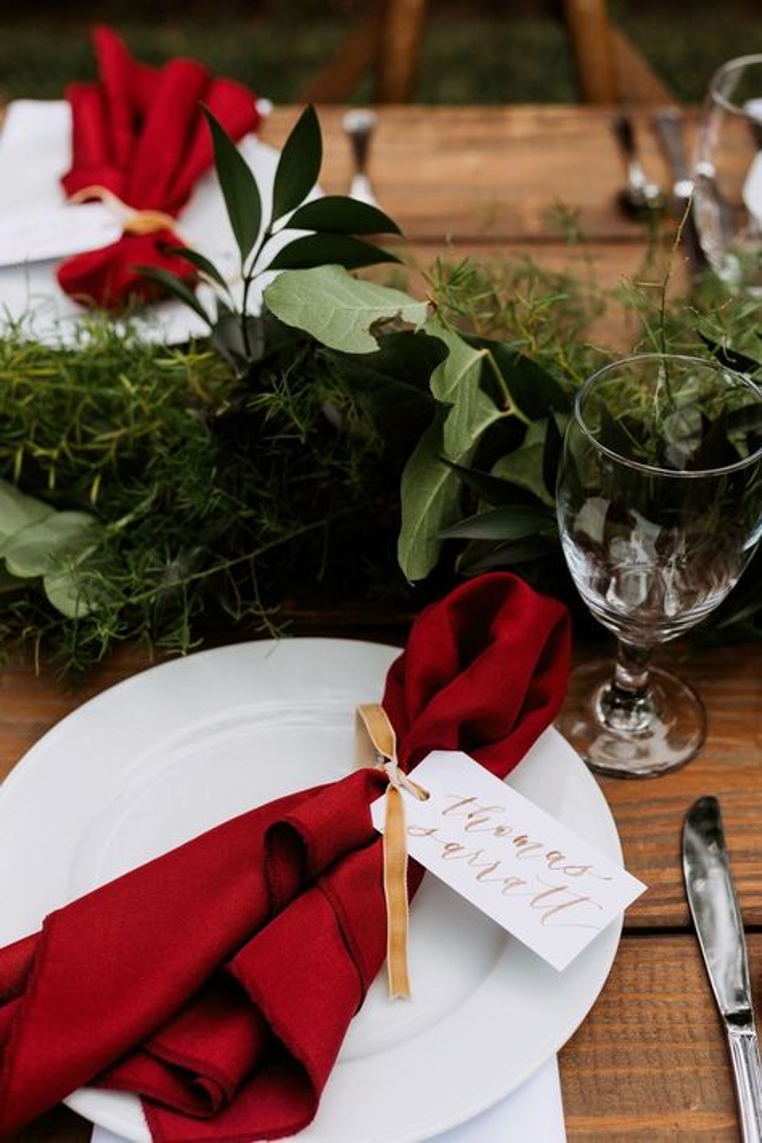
Tell me if the white paper place card located at x=510, y=857 would slide into a 20 mm opening without touching the sides.
A. No
B. Yes
A. No
What would a ruler say the white paper place card located at x=510, y=857 is, lengthwise?
A. 217 mm
B. 152 mm
C. 309 mm
D. 107 mm
D. 107 mm
Which has more distance from the camera: the folded red napkin located at x=142, y=159 or the white paper place card located at x=510, y=857?
A. the white paper place card
B. the folded red napkin
B. the folded red napkin
Give me the width of the gold velvet ribbon located at x=394, y=835, please.
9 mm.
i need the depth for the gold velvet ribbon located at x=394, y=835
A. 510 mm
B. 1468 mm
C. 866 mm
D. 301 mm
C. 866 mm
